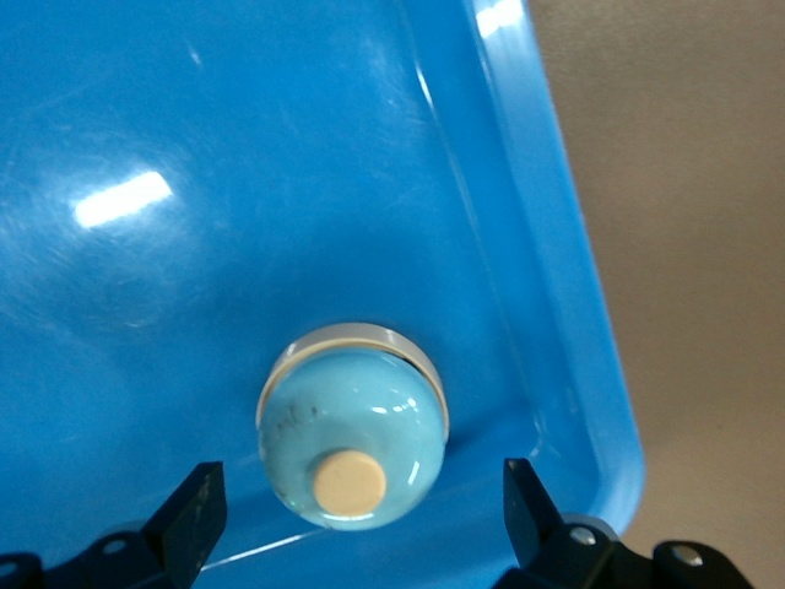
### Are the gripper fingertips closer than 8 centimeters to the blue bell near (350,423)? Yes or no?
yes

